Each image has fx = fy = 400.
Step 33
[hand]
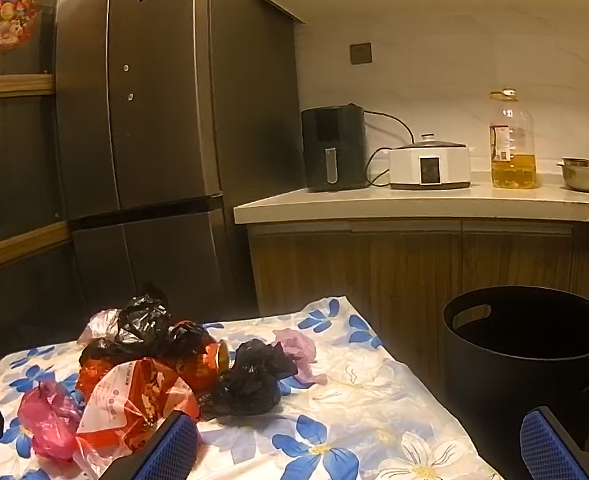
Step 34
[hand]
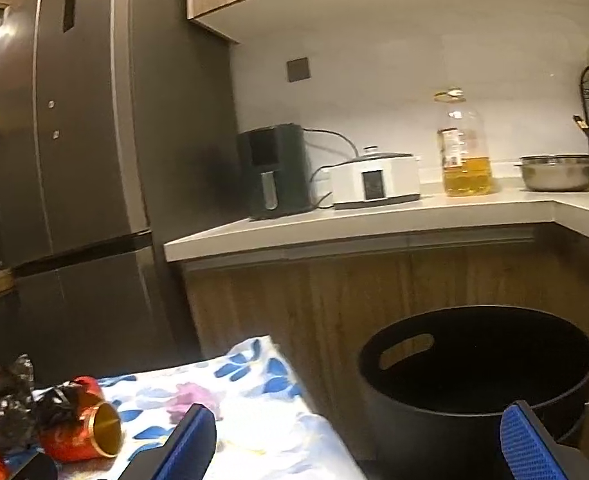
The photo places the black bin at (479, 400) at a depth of 16 inches.
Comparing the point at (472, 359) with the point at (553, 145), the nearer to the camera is the point at (472, 359).
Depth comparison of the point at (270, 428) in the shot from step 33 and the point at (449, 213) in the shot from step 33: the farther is the point at (449, 213) in the shot from step 33.
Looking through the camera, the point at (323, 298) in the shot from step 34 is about 37 inches away.
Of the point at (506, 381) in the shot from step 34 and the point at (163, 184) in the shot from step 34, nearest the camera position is the point at (506, 381) in the shot from step 34.
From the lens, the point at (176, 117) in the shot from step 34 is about 45 inches away.
